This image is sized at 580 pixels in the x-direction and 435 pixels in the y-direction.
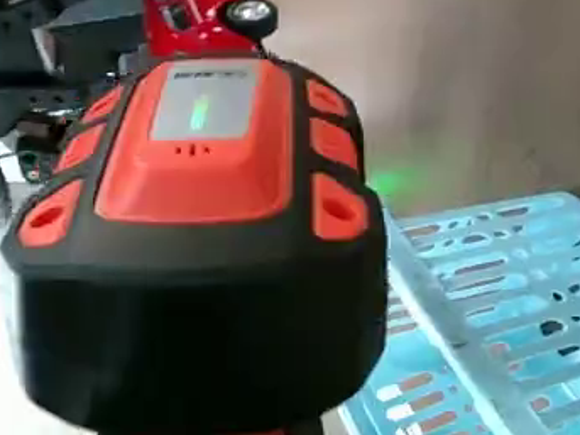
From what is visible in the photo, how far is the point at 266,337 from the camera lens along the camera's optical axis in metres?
0.098

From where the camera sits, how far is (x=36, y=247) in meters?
0.101

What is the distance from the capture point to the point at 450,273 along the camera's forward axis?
392 mm

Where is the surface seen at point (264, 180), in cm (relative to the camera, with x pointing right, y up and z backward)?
(-0.4, 0.6, -11.2)

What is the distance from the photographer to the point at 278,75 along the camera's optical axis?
143 millimetres

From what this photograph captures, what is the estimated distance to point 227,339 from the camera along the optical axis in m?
0.096

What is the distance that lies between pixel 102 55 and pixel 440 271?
0.230 metres

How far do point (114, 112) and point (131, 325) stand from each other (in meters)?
0.054

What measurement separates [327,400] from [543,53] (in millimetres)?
421

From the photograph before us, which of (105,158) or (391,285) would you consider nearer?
(105,158)

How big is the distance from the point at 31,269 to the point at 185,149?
0.035 metres

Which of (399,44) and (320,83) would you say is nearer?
(320,83)

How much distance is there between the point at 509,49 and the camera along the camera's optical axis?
0.494 m

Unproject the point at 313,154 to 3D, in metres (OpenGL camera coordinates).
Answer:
(0.004, 0.012, -0.123)

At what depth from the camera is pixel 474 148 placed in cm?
57.0

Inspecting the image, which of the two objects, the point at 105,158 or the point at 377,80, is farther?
the point at 377,80

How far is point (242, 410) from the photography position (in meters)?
0.099
